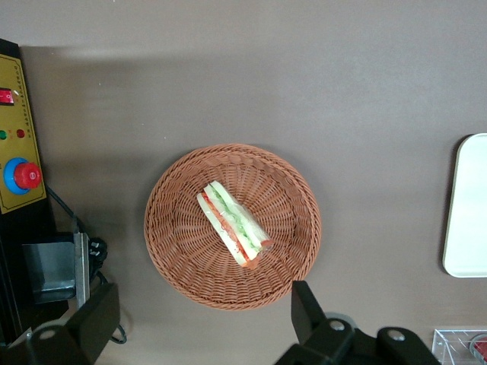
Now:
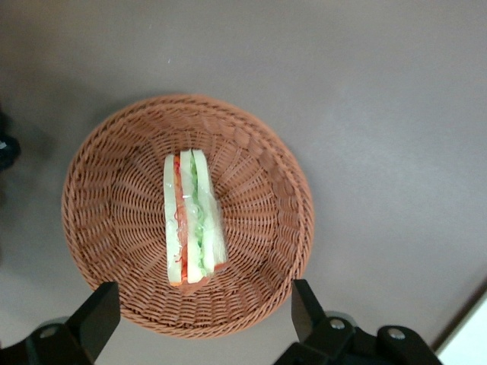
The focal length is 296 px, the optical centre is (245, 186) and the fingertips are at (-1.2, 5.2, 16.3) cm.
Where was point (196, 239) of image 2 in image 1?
[241, 233]
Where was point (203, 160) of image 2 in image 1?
[220, 186]
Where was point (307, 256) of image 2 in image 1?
[317, 208]
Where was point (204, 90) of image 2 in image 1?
[196, 142]
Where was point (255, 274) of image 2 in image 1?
[294, 239]
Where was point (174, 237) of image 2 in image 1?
[229, 239]
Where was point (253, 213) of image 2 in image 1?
[269, 200]
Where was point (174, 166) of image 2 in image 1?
[205, 199]
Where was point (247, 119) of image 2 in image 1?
[232, 147]
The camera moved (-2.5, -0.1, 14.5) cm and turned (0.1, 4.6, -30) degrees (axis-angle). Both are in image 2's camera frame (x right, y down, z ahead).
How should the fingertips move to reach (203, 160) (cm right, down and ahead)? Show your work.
In image 1: (220, 186)
Lens distortion: small
With the camera's turn undone = (220, 186) rotated by (-0.1, -4.6, 30) degrees = (200, 168)
Disparity in y = 168 − 160 = 8 px, too small to triangulate
Estimated depth ≈ 33.1 cm
Right of the camera = (x − centre x) × depth / focal length = (203 − 245) × 33.1 / 296 = -4.7 cm
Down from the camera = (y − centre y) × depth / focal length = (160 − 186) × 33.1 / 296 = -2.9 cm
From the fingertips = (right, down, depth) − fingertips = (-4.7, -2.9, 33.1) − (-1.2, 5.2, 16.3) = (-3.5, -8.1, 16.8) cm
Would the fingertips close on that exact spot? no
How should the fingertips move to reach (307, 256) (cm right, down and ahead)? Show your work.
In image 1: (317, 208)
Lens distortion: small
With the camera's turn undone = (317, 208) rotated by (-0.1, -4.6, 30) degrees = (273, 235)
Disparity in x = 273 − 307 = -34 px
Pixels from centre = 273 − 245 = 28 px
Depth = (focal length × move right − pixels from centre × move ahead) / disparity = (296 × (-2.5) − 28 × 14.5) / (-34) = (-740 − 406) / (-34) = -1146 / (-34) = 33.7 cm
Right of the camera = (x − centre x) × depth / focal length = (307 − 245) × 33.7 / 296 = 7.1 cm
Down from the camera = (y − centre y) × depth / focal length = (256 − 186) × 33.7 / 296 = 8.0 cm
From the fingertips = (right, down, depth) − fingertips = (7.1, 8.0, 33.7) − (-1.2, 5.2, 16.3) = (8.3, 2.8, 17.4) cm
Would the fingertips close on that exact spot? no
